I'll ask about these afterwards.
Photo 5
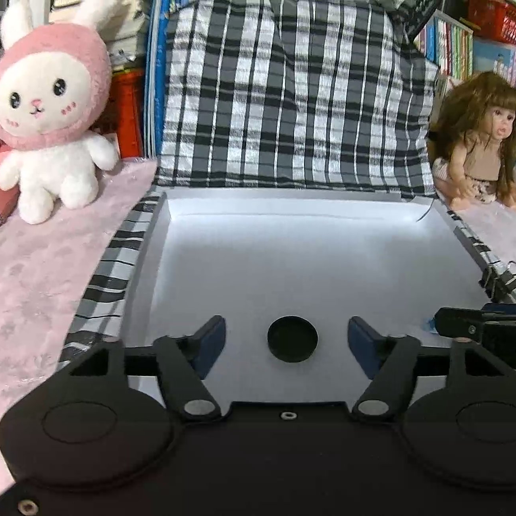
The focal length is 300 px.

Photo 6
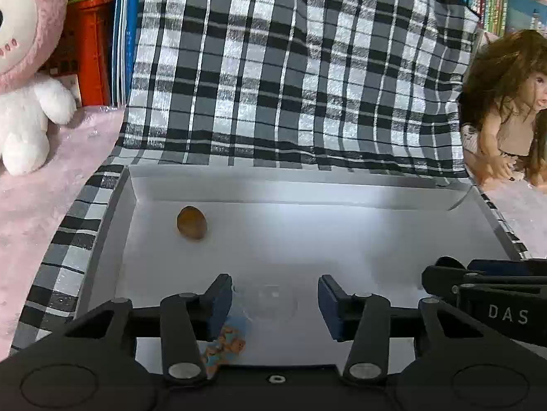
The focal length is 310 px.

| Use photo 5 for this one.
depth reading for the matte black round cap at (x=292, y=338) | 7.7 inches |
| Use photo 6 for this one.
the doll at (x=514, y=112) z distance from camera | 12.5 inches |
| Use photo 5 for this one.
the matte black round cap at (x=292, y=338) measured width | 1.4 inches |
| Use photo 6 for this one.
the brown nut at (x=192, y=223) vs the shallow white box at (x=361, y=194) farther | The shallow white box |
